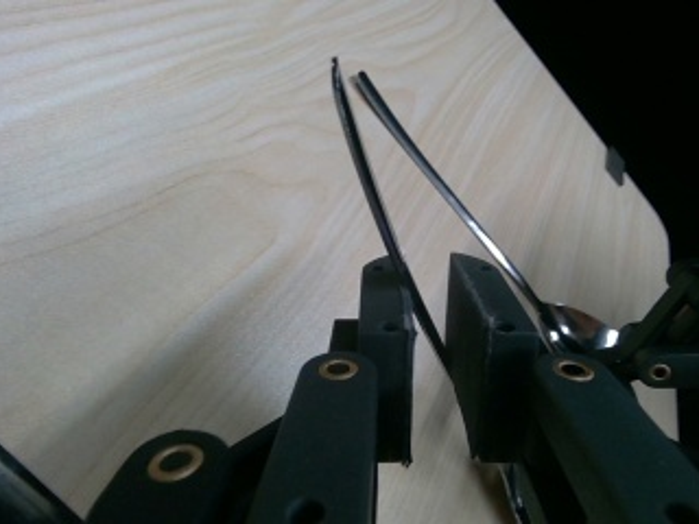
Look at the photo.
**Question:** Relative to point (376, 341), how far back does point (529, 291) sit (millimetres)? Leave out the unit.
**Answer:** 141

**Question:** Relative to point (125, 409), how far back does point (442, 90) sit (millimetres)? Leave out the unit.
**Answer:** 151

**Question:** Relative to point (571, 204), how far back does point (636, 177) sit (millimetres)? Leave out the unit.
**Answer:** 145

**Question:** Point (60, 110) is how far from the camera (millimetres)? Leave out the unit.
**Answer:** 123

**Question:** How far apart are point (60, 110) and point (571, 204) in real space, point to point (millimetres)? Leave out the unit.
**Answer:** 277

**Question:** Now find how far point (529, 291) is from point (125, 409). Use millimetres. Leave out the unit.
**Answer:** 175

